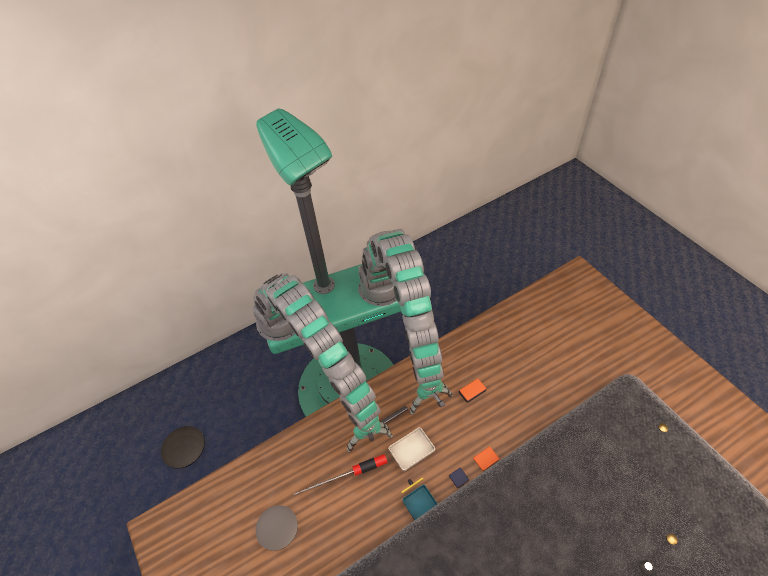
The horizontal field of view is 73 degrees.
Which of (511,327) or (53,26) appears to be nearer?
(53,26)

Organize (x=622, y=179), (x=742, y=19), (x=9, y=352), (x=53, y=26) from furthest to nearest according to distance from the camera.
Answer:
(x=622, y=179)
(x=742, y=19)
(x=9, y=352)
(x=53, y=26)

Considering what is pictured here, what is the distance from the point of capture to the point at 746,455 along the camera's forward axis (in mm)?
1798

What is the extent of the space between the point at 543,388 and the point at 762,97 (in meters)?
1.935

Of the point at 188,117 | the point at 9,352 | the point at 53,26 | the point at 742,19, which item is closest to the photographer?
the point at 53,26

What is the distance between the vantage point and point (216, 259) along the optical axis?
8.610 ft

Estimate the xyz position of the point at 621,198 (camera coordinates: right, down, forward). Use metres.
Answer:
(1.633, -0.616, 3.596)

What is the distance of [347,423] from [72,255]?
53.00 inches

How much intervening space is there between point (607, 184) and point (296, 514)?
3074 mm

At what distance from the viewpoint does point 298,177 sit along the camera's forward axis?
61.44 inches

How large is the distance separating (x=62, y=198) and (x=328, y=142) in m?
1.150

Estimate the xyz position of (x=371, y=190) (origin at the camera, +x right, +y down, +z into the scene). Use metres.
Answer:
(-0.070, -0.542, 2.908)

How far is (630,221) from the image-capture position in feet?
11.357

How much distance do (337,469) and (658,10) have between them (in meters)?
2.889

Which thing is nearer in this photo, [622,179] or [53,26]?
[53,26]

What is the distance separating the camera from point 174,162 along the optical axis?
2149 mm

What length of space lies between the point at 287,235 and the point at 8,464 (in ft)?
6.018

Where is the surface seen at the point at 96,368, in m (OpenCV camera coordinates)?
(-1.469, 0.411, 2.672)

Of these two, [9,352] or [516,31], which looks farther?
[516,31]

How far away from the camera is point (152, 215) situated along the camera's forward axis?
225.8 centimetres

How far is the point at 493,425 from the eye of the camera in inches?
75.20

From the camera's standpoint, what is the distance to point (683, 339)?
290.3cm

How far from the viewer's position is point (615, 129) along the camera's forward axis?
345.1cm
